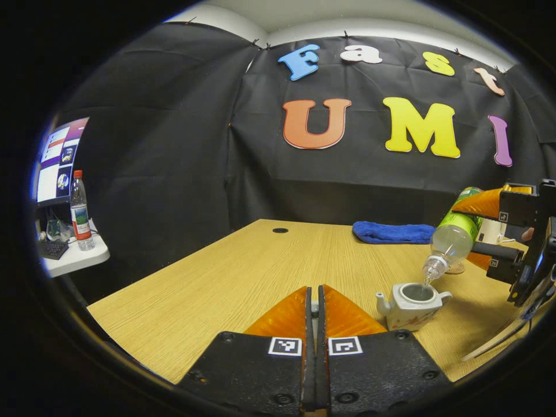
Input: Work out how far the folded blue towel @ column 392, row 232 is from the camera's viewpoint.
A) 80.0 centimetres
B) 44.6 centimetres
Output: B) 44.6 centimetres
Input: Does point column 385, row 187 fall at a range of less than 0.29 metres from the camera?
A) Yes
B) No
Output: B) No
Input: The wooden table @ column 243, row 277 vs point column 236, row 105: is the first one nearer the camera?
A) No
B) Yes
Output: B) Yes
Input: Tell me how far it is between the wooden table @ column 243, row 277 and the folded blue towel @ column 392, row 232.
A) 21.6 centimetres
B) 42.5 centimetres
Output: B) 42.5 centimetres
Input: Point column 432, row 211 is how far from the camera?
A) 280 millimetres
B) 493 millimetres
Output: B) 493 millimetres
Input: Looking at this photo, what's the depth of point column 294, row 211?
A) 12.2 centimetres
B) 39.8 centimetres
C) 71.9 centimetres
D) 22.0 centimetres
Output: C) 71.9 centimetres
